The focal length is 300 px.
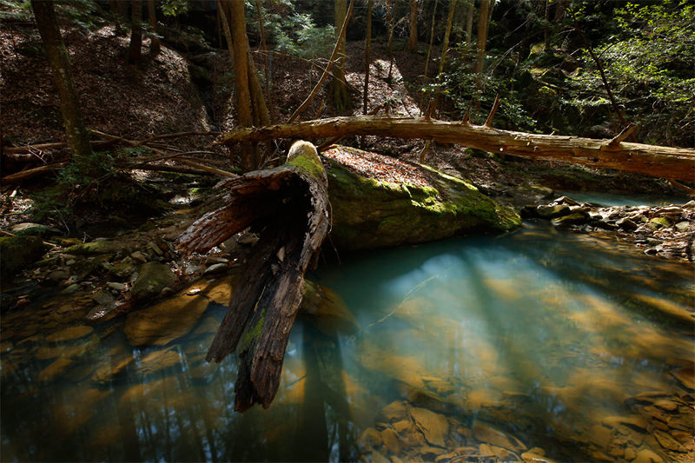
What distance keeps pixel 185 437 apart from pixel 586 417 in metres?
3.39

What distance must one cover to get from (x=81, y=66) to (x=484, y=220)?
13.7m

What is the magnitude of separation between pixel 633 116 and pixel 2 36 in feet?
64.9

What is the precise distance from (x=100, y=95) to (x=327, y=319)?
1086 cm

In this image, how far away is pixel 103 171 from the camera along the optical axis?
575 centimetres

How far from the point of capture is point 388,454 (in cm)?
229

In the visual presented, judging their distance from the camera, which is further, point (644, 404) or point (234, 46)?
point (234, 46)

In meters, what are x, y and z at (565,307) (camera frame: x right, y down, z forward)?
(3.22, 1.12, 4.43)

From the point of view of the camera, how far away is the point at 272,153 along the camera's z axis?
27.0 ft

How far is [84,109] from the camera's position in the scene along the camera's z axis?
28.9 feet

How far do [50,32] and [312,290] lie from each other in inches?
238

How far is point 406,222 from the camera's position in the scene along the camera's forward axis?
6.17 metres

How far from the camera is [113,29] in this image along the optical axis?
12758 mm

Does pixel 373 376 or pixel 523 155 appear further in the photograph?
pixel 523 155

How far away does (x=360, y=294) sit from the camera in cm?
473

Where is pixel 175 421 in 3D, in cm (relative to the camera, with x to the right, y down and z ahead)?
(-146, 162, 254)

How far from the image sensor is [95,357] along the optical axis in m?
3.13

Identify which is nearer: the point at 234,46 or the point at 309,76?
the point at 234,46

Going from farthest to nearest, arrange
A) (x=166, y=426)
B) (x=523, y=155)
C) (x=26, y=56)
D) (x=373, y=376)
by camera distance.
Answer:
(x=26, y=56) > (x=523, y=155) > (x=373, y=376) > (x=166, y=426)

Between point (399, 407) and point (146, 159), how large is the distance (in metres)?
6.49

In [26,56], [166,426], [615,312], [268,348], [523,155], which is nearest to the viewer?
[268,348]

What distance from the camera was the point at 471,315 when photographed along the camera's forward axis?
13.9 feet

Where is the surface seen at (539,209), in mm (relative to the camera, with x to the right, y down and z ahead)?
(5603, -632, 8719)
